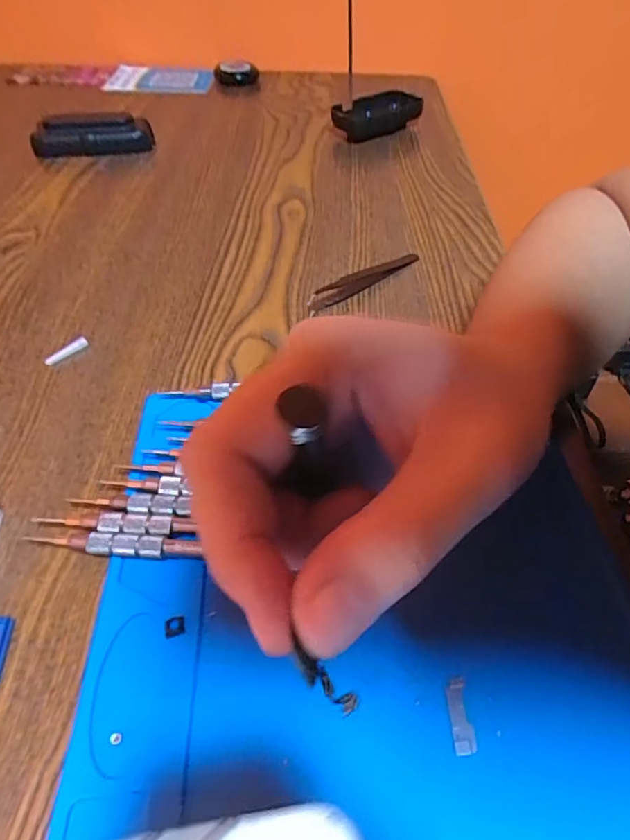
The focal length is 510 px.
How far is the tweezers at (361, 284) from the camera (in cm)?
38.2
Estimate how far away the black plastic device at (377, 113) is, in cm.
58.9
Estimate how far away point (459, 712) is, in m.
0.192
